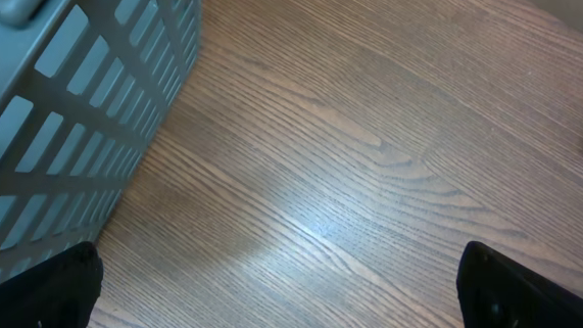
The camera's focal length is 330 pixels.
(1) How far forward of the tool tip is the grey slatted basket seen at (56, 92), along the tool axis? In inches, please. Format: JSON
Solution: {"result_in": 1.7}
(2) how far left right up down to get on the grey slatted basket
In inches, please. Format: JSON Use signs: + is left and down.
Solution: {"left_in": 2.9, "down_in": -1.5}
